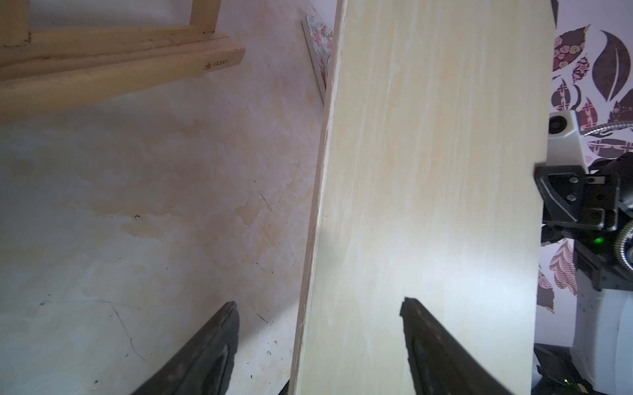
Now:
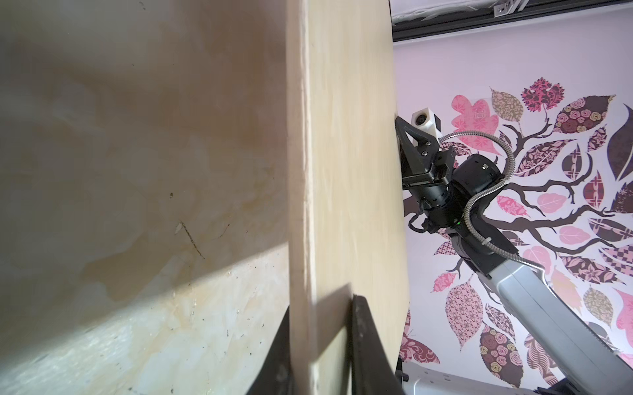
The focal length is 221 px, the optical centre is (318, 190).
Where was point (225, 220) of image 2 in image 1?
[277, 193]
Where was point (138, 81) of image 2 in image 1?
[231, 137]
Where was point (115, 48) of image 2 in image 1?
[222, 127]
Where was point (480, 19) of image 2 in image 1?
out of view
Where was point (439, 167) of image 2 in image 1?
moved
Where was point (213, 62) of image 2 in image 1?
[253, 115]
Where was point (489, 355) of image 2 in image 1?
hidden
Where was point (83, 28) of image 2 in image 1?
[213, 125]
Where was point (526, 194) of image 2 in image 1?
hidden
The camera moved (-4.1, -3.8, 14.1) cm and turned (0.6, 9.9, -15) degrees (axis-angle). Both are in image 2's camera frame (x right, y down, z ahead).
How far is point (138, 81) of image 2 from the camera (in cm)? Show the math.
In image 1: (231, 137)
Lens distortion: small, but non-square pixels can throw off triangulation
Depth by eye ≈ 11.5 cm
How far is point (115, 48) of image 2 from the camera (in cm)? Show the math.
In image 1: (222, 127)
Lens distortion: small, but non-square pixels can throw off triangulation
Depth by eye ≈ 10.5 cm
